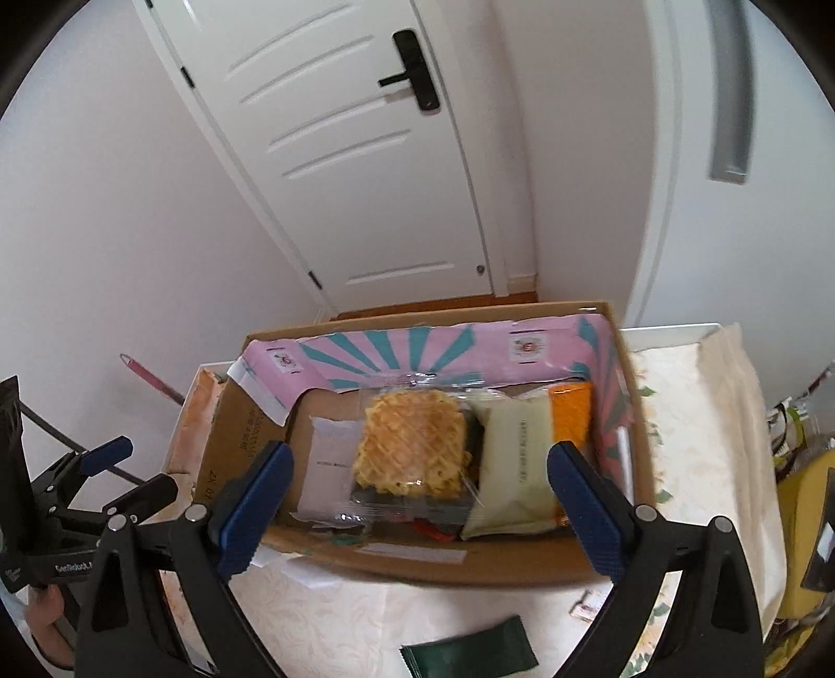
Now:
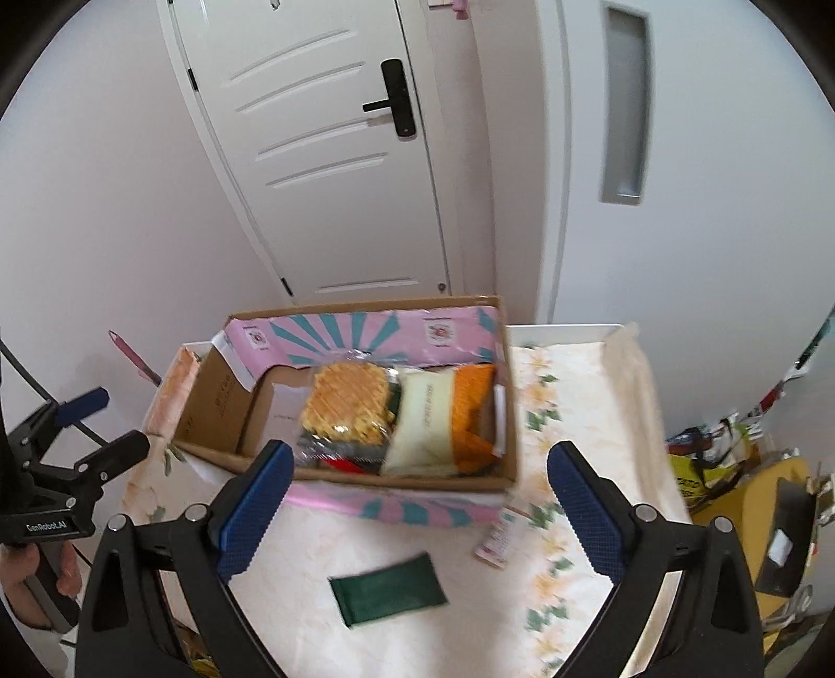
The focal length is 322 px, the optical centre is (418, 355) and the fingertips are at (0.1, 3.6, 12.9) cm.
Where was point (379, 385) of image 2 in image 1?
[453, 422]
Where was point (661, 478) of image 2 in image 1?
[765, 506]
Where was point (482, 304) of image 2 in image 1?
[586, 312]
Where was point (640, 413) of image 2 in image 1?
[745, 432]
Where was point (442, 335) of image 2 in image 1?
[529, 350]
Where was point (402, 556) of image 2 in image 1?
[487, 620]
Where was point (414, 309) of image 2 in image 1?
[497, 320]
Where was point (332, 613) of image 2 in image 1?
out of view
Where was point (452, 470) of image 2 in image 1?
[552, 524]
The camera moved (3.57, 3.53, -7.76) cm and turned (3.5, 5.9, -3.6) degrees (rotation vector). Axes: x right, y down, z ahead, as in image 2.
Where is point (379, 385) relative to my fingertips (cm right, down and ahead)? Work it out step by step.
Same point in image 1: (453, 422)
Lens distortion: small
Corrected for the turn = (453, 422) rotated by (-3.5, -5.9, 3.6) degrees = (415, 443)
Parallax in y = 443 - 385 = 58 px
Pixels from centre = 443 - 355 = 88 px
Depth = (focal length * move down - pixels from centre * move ahead) / parallax = (322 * 3.53 - 88 * (-7.76)) / 58 = (1136.66 - (-682.88)) / 58 = 1819.54 / 58 = 31.4 cm
Right of the camera = (x - centre x) * depth / focal length = (379 - 418) * 31.4 / 322 = -3.8 cm
Down from the camera = (y - centre y) * depth / focal length = (385 - 355) * 31.4 / 322 = 2.9 cm
Offset = (right, down, depth) - fingertips = (-3.8, 2.9, 31.4) - (0.1, 3.6, 12.9) = (-3.9, -0.7, 18.5) cm
Between the fingers? no
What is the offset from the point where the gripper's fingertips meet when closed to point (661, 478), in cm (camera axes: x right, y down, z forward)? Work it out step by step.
Same point in image 1: (765, 506)
Lens distortion: too large to triangulate
Depth by eye ≈ 20.3 cm
Right of the camera ≈ 21.0 cm
Down from the camera ≈ 10.6 cm
Offset = (right, down, depth) - fingertips = (21.0, 10.6, 20.3) - (0.1, 3.6, 12.9) = (20.9, 7.0, 7.4) cm
Between the fingers? no
